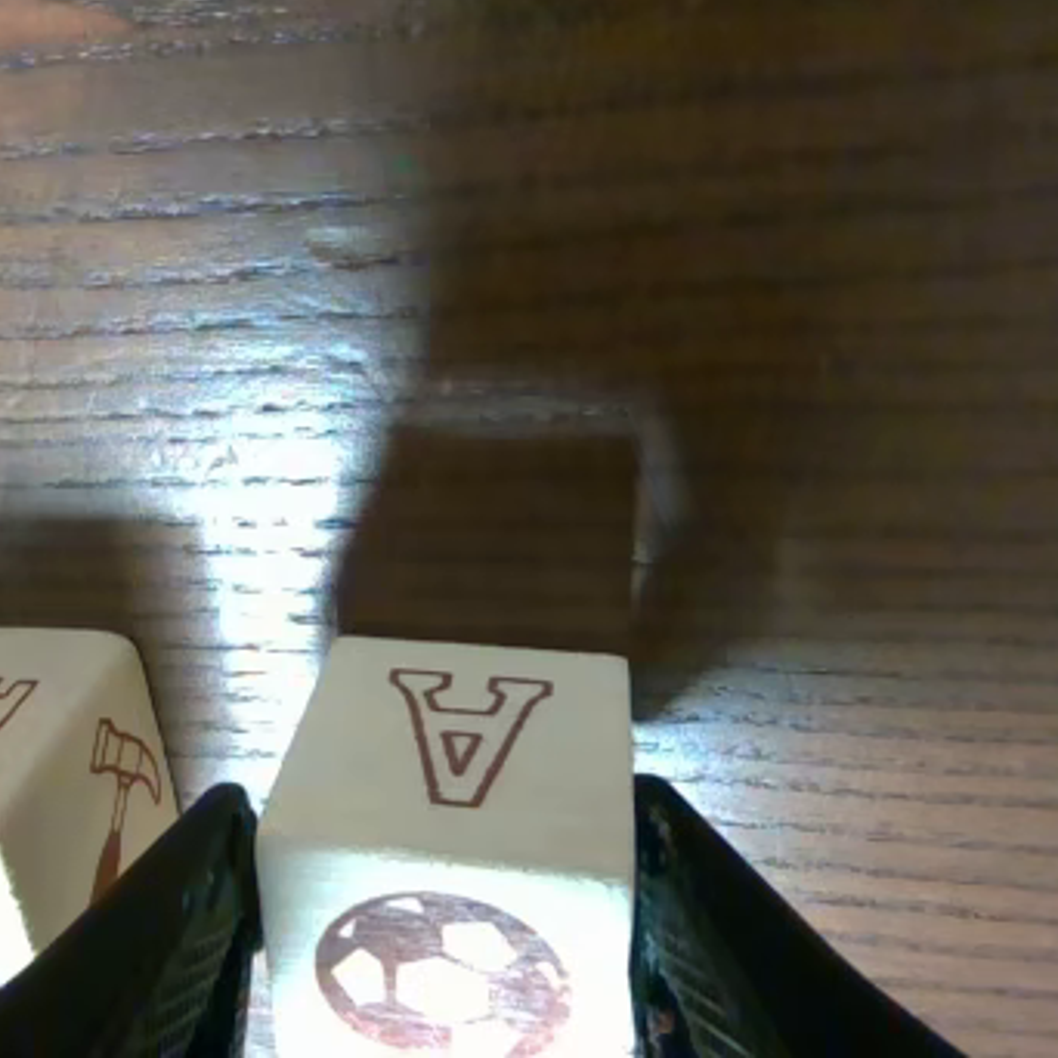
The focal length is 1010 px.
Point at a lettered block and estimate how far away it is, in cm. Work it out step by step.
Position in the image: (447, 830)
Endpoints: (258, 847), (632, 847)
Apparent span = 632 - 258 = 374 px
Actual span ~ 3.0 cm
Distance from the camera = focal length * actual span / apparent span = 1010 * 3.0 / 374 = 8.1 cm
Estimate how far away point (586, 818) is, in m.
0.081
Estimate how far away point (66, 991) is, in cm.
6.1
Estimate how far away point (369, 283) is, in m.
0.090
